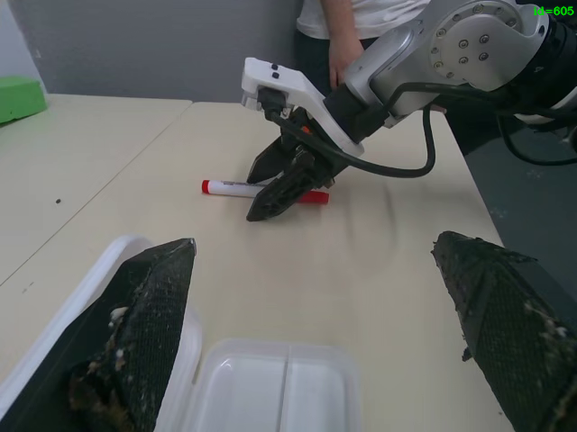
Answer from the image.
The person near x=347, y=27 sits 81 centimetres from the camera.
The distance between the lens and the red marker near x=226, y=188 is 36 centimetres.
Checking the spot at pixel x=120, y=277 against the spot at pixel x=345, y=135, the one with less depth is the spot at pixel x=120, y=277.
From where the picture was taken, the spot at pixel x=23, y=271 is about 29 centimetres away.
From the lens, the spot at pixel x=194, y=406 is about 19 centimetres away.
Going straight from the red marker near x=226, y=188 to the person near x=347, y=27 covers 64 centimetres.
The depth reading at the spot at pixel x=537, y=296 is 7 centimetres.
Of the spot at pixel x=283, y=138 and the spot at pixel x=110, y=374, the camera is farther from the spot at pixel x=283, y=138.
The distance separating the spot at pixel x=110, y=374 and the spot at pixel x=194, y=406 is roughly 15 centimetres.
